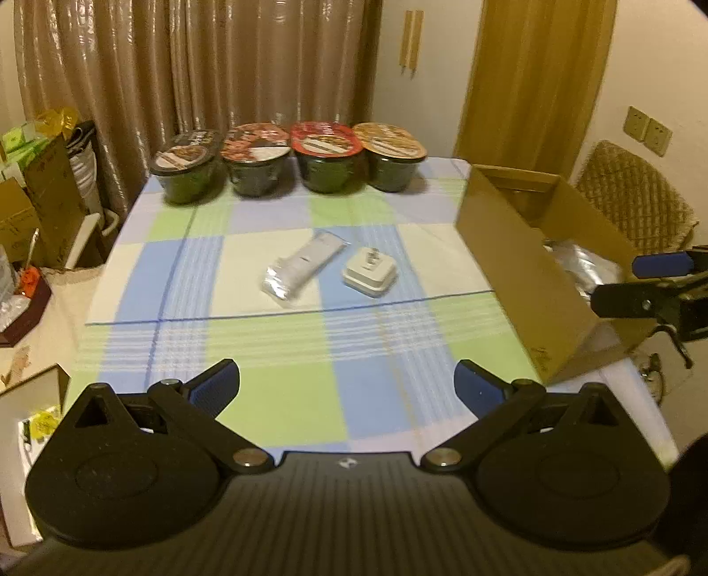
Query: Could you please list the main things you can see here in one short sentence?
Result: I can see tubs with printed lids, a shiny wrapped packet, a small white item, an open cardboard box, a checked tablecloth, a curtain and a black gripper.
Query: Tell me if the white plug adapter near <369, 275> would slide into a 1in opening without touching the sides.
Result: Nope
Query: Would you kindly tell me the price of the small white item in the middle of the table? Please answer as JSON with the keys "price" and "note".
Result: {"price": null, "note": "The price can't be told from the photo."}
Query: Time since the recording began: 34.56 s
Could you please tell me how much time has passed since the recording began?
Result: 34.56 s have passed since the recording began.
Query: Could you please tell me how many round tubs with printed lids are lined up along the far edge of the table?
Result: Four tubs
Query: The white wrapped packet near <303, 268> vs the curtain near <199, 66>, which is nearer the lens?
Result: The white wrapped packet
